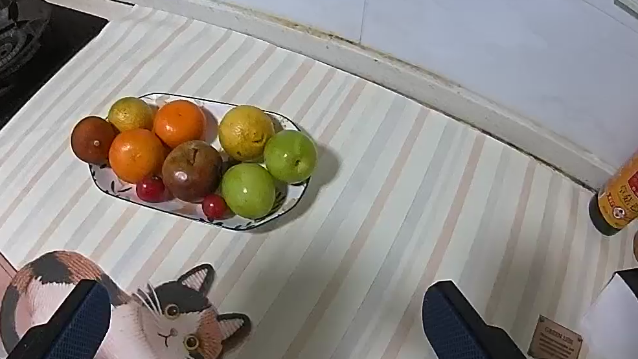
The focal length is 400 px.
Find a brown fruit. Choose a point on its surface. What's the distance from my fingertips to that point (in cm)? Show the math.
Where the fingertips would meet: pixel (267, 282), depth: about 12.9 cm
Brown fruit: pixel (193, 162), depth: about 40.8 cm
Forward = object depth - fingertip depth = 40.8 - 12.9 = 27.9 cm
Right of the fingertips: about -7.3 cm
Down from the fingertips: about -4.6 cm
Straight-line distance = sqrt(forward^2 + right^2 + down^2) = sqrt(27.9^2 + (-7.3)^2 + (-4.6)^2) = 29.2 cm
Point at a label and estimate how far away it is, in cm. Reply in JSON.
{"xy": [553, 341], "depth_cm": 32.8}
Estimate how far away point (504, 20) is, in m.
0.36
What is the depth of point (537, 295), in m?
0.36
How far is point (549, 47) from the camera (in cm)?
34.2
